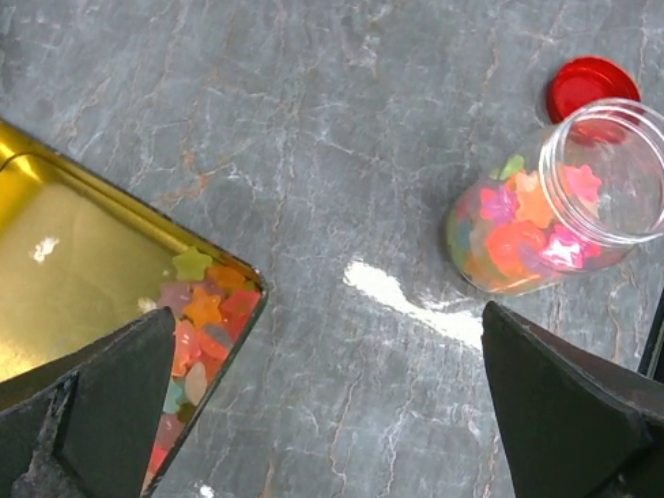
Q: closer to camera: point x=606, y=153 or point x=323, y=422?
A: point x=606, y=153
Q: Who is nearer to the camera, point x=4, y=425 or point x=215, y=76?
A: point x=4, y=425
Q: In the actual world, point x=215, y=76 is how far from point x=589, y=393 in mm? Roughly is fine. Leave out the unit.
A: 308
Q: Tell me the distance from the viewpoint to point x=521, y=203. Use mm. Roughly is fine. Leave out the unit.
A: 247
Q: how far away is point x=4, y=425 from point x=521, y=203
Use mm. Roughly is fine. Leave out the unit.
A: 224
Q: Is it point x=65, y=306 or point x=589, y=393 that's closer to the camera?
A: point x=589, y=393
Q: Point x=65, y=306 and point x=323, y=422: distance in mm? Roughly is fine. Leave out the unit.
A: 156
